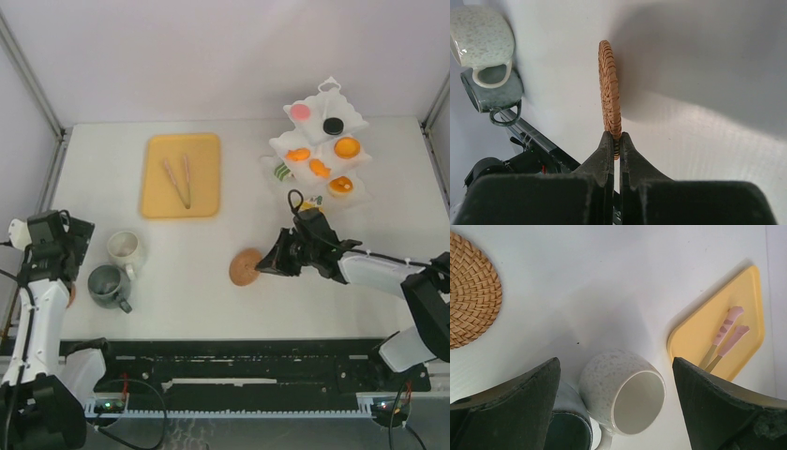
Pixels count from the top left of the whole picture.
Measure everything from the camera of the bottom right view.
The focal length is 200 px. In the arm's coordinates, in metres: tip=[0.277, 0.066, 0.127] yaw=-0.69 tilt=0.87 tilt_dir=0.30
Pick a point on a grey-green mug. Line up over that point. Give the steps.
Grey-green mug: pixel (564, 427)
Going straight down, the gripper lands at: (564, 338)
Gap right in the image ≈ -0.030 m
Gap up in the image ≈ -0.065 m
Image right, in the arm's axes = (cos(yaw), sin(yaw)) = (cos(-0.69), sin(-0.69)) = (0.771, -0.637)
Image up, in the arm's axes = (-sin(yaw), cos(yaw)) = (0.637, 0.771)
Move = gap right × image right + gap up × image up = -0.030 × (0.771, -0.637) + (-0.065) × (0.637, 0.771) = (-0.065, -0.031) m
Target = tip + move = (0.277, 0.066) + (-0.065, -0.031) = (0.212, 0.035) m
Distance to move = √((-0.065)² + (-0.031)²) = 0.072 m
Lined up before moving (within 0.02 m)? 0.072 ≥ 0.02, so no
